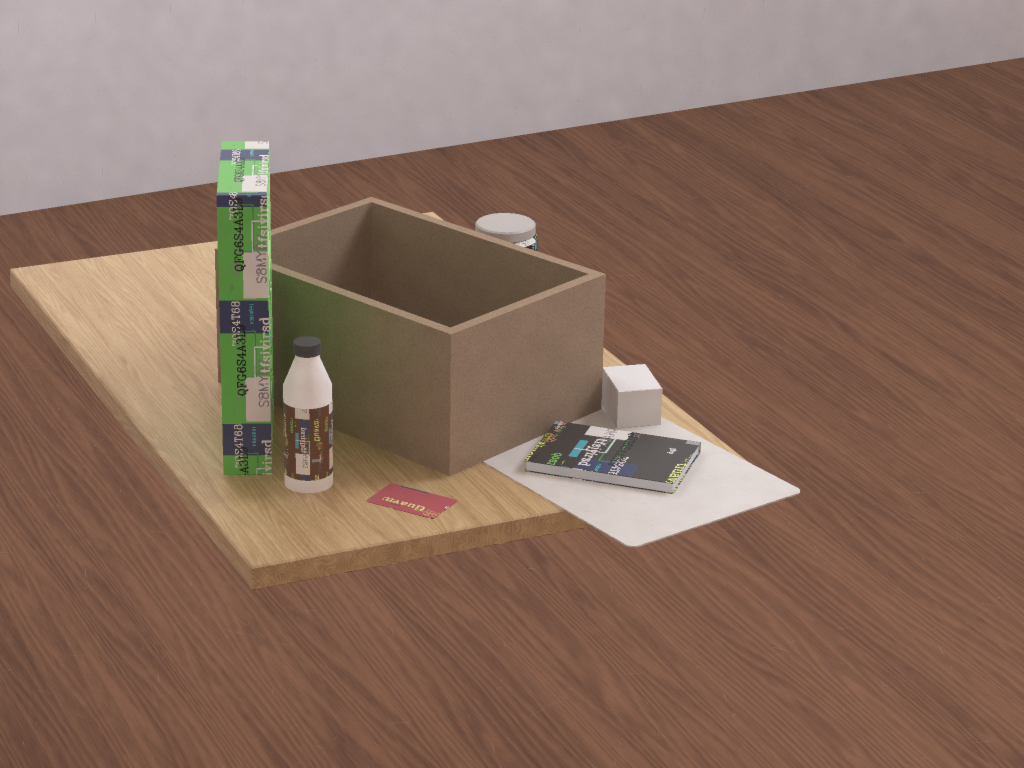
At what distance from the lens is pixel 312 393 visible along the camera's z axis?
2.995 meters

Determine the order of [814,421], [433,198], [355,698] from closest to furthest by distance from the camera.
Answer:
[355,698]
[814,421]
[433,198]

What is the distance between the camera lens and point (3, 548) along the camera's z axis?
4.532 m

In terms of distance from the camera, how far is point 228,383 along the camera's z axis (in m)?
3.035

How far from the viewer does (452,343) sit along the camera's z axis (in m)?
3.022

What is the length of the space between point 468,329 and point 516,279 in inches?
9.99

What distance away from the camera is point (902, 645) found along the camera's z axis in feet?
14.045

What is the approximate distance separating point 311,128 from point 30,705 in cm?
248.9

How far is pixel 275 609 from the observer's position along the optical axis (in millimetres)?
4353

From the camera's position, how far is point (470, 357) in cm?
305.2

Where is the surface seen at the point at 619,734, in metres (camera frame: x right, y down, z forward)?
(0.156, 0.507, 4.016)

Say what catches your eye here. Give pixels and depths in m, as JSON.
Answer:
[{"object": "box", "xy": [631, 396], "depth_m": 3.199}]

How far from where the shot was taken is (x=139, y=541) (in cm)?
456.4

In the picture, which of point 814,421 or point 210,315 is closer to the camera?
point 210,315

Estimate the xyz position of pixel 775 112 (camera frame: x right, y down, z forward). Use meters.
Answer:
(0.645, -0.664, 6.789)

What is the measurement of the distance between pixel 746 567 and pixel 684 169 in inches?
79.54

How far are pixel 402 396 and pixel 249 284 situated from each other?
0.228 m

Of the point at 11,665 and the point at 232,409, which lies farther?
the point at 11,665
